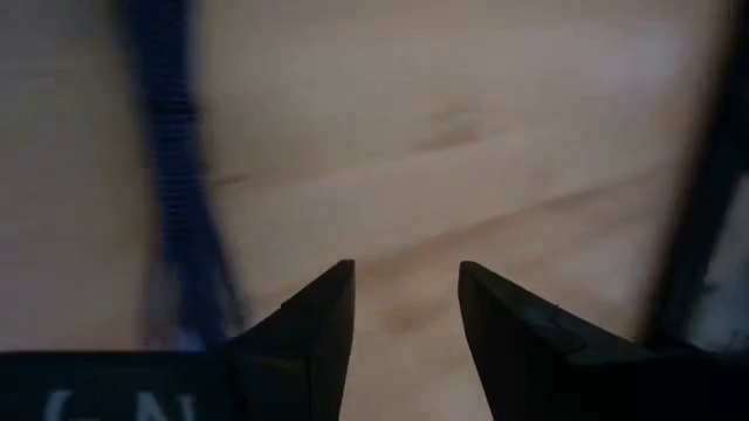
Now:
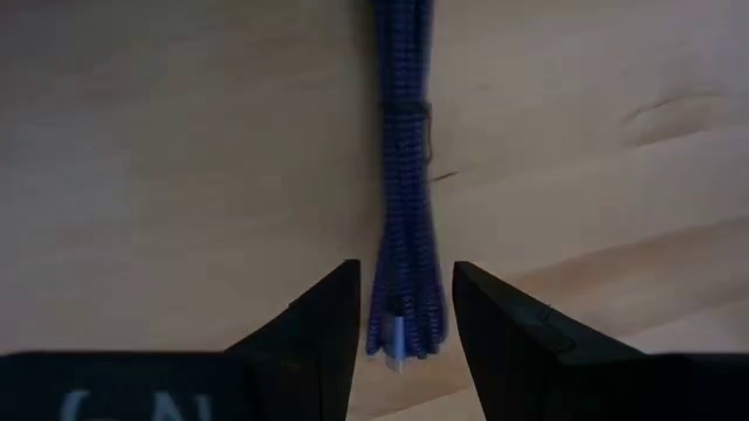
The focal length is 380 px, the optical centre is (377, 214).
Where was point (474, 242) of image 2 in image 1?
[276, 244]
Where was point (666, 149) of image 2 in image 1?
[450, 154]
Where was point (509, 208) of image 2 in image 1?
[309, 209]
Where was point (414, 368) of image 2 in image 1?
hidden
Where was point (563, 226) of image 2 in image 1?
[365, 224]
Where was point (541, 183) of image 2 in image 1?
[339, 184]
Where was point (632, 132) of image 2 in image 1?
[419, 139]
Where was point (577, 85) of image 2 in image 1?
[364, 94]
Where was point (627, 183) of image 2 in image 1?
[420, 184]
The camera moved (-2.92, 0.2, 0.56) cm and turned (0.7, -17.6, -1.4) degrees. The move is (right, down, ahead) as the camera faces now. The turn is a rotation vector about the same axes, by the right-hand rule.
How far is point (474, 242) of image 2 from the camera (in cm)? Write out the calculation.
Same point in image 1: (276, 244)
Lens distortion: small
With the camera's turn undone = (276, 244) rotated by (-0.7, 17.6, 1.4) degrees = (394, 247)
Disparity in x = 394 - 474 = -80 px
Pixels from centre = 394 - 377 = 17 px
Depth = (focal length * move right - pixels from centre * move ahead) / disparity = (380 * (-2.92) - 17 * 0.56) / (-80) = (-1109.6 - 9.52) / (-80) = -1119.12 / (-80) = 14.0 cm
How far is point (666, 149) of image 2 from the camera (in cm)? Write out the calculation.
Same point in image 1: (450, 154)
Lens distortion: small
With the camera's turn undone = (450, 154) rotated by (-0.7, 17.6, 1.4) degrees = (584, 156)
Disparity in x = 584 - 666 = -82 px
Pixels from centre = 584 - 377 = 207 px
Depth = (focal length * move right - pixels from centre * move ahead) / disparity = (380 * (-2.92) - 207 * 0.56) / (-82) = (-1109.6 - 115.92) / (-82) = -1225.52 / (-82) = 14.9 cm
